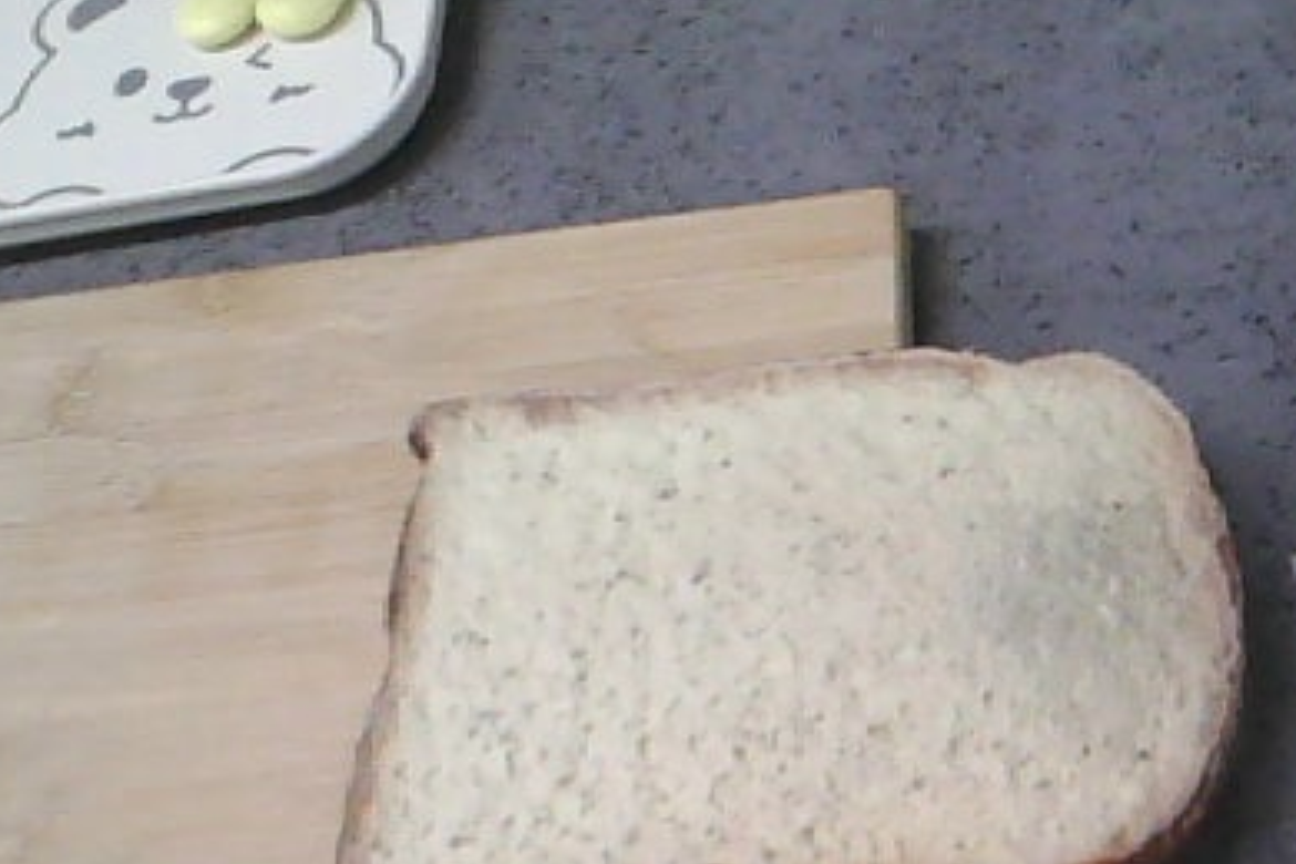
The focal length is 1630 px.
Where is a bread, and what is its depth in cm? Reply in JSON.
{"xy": [802, 672], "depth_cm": 25.3}
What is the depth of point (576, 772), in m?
0.251
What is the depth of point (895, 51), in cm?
37.7
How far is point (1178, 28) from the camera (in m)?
0.362
